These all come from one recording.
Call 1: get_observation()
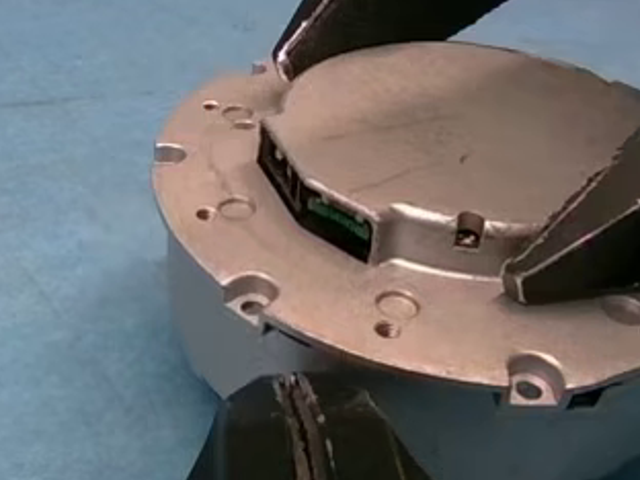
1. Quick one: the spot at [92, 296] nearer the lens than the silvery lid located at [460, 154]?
No
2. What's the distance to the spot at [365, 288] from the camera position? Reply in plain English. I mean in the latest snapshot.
It's about 4.1 in away.
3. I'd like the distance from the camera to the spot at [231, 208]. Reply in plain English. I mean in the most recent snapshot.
I'd estimate 4.5 in.
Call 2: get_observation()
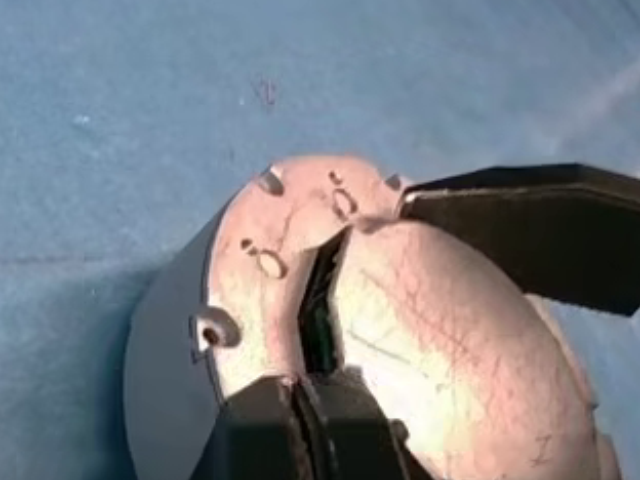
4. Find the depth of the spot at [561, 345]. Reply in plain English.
6.4 in from the camera.
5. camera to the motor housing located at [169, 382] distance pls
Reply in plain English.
Roughly 4.5 in from the viewpoint.
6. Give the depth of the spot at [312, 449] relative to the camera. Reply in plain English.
It's roughly 3.1 in from the lens.
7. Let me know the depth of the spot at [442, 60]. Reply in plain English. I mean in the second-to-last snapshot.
That's 5.4 in.
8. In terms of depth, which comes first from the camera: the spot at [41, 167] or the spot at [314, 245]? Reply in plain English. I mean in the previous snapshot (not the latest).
Looks like the spot at [314, 245].
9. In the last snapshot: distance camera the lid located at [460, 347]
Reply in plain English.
Maybe 5.7 in.
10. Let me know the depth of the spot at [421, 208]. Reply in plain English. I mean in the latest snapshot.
The spot at [421, 208] sits about 6.1 in away.
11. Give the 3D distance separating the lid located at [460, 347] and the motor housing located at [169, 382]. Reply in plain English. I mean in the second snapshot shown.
Straight line: 2.1 in.
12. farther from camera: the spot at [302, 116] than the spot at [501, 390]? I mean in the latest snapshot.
Yes
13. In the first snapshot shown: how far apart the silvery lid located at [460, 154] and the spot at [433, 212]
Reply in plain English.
I get 0.6 in.
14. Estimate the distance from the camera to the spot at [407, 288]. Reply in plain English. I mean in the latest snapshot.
Maybe 5.6 in.
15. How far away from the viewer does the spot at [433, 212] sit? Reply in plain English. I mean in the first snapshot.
Its depth is about 4.1 in.
